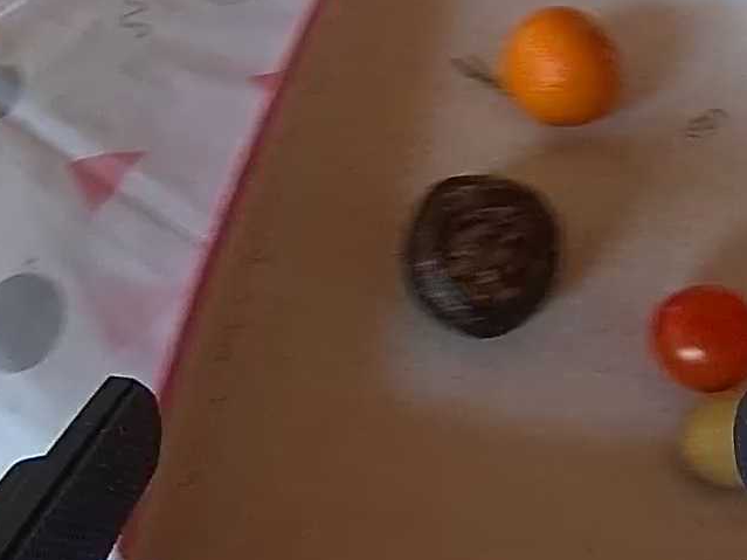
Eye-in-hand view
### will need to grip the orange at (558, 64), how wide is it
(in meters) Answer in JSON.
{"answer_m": 0.040}

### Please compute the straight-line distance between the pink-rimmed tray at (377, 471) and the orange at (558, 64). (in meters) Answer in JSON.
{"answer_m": 0.131}

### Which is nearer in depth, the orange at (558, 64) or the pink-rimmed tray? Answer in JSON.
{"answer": "pink-rimmed tray"}

